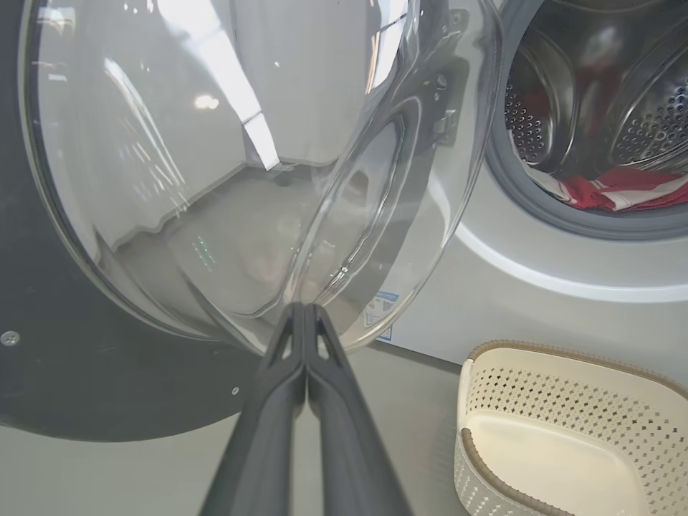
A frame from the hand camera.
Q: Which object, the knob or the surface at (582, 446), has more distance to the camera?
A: Not in view
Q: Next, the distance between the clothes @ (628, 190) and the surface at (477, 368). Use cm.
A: 26.9 centimetres
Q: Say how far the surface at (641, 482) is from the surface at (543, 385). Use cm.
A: 15.5 centimetres
